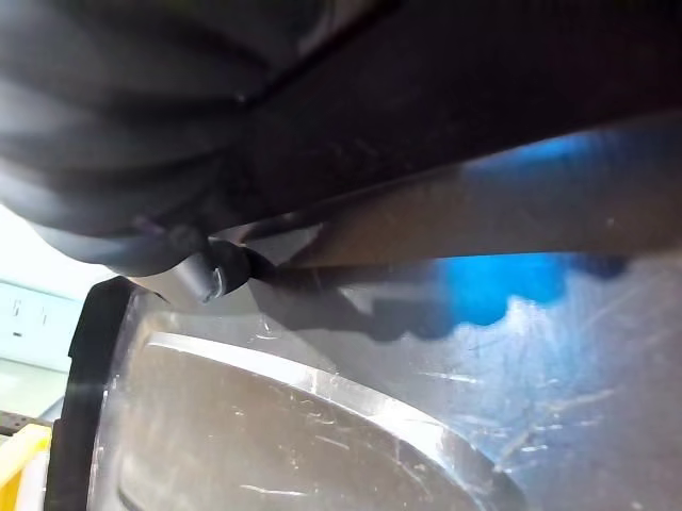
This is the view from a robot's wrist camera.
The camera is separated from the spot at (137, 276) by 0.078 m.
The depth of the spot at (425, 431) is 0.064 m.
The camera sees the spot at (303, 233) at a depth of 0.091 m.
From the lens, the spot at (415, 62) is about 0.061 m away.
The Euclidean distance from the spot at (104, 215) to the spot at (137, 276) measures 0.021 m.
